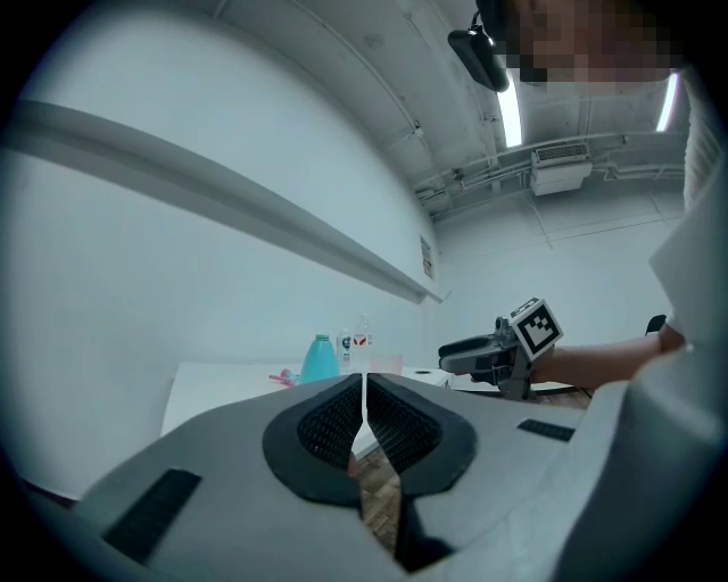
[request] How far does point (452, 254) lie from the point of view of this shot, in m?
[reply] about 2.54 m
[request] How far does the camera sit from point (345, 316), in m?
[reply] about 1.08 m
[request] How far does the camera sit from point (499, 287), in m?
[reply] about 2.04 m
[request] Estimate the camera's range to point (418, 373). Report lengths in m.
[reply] about 0.60 m
